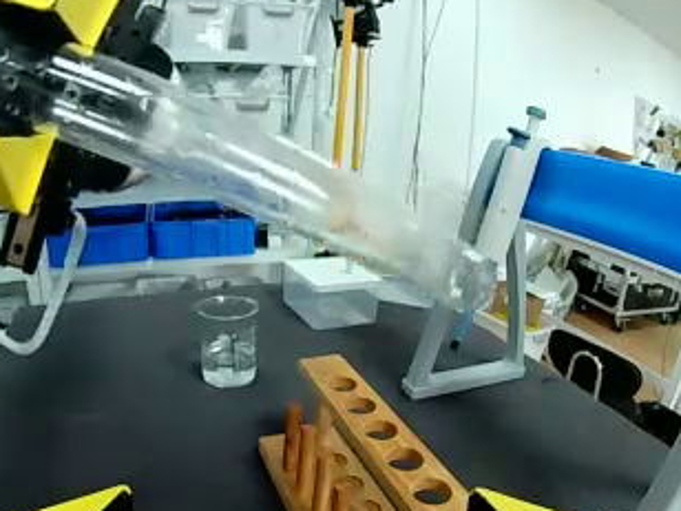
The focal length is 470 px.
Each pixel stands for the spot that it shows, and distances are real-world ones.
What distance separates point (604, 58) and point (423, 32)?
1913mm

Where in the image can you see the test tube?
(228,144)

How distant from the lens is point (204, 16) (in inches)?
65.47

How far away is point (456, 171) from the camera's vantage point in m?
2.940

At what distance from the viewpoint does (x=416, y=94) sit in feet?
8.779

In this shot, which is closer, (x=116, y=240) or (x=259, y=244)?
(x=116, y=240)

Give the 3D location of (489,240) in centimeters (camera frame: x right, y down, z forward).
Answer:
(12.8, -1.6, 38.9)

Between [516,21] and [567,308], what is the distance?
80.30 inches

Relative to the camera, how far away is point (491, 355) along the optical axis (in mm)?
587

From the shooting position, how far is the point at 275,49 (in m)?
1.785

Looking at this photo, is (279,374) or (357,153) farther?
(357,153)

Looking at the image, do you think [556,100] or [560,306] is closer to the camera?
[560,306]

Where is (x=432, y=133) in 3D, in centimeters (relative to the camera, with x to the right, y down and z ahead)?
(56.8, -76.2, 279.7)

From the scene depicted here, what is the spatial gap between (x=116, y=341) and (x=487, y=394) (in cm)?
46.5

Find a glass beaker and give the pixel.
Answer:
[228, 341]

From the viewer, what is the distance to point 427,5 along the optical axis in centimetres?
256.3

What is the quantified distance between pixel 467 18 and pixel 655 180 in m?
2.919

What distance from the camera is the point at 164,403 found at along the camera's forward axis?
422 millimetres

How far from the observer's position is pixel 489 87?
9.484 ft
